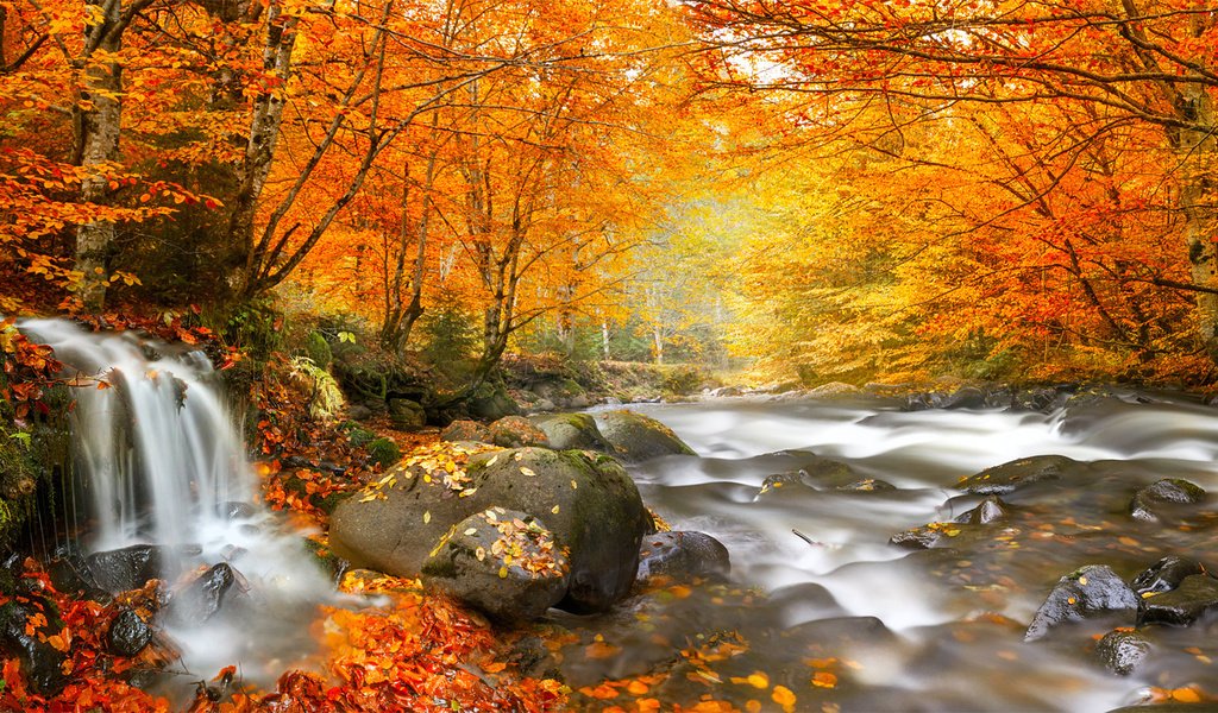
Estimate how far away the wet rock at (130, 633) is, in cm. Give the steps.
Edges: (143, 619), (111, 652)
Physical size ≈ 25.2 cm
Apparent size = √((143 − 111)² + (652 − 619)²) = 46 px
Focal length ≈ 610 px
Depth = focal length × physical size / apparent size = 610 × 25.2 / 46 = 334.2 cm
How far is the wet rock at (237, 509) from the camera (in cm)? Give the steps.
Edges: (218, 511), (256, 509)
Physical size ≈ 34.2 cm
Apparent size = √((256 − 218)² + (511 − 509)²) = 38 px
Depth = focal length × physical size / apparent size = 610 × 34.2 / 38 = 549.0 cm
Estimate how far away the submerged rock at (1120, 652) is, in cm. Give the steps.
Edges: (1104, 634), (1140, 665)
Physical size ≈ 29.7 cm
Apparent size = √((1140 − 1104)² + (665 − 634)²) = 48 px
Depth = focal length × physical size / apparent size = 610 × 29.7 / 48 = 377.4 cm
